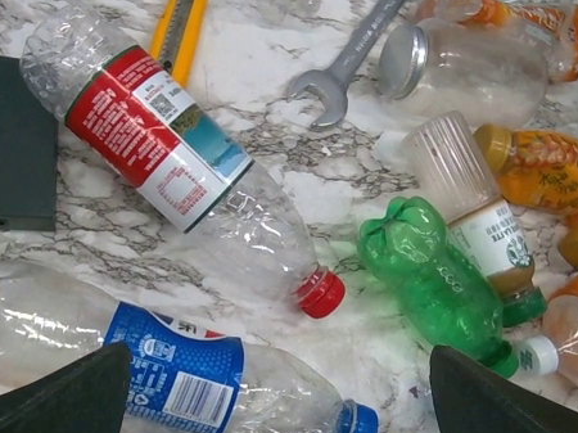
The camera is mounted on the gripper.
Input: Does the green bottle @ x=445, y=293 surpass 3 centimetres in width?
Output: Yes
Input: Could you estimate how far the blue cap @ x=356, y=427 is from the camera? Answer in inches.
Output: About 12.1 inches
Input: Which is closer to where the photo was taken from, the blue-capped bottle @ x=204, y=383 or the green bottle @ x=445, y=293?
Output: The blue-capped bottle
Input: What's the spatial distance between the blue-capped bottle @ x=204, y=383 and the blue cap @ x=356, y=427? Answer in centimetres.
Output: About 10.0 centimetres
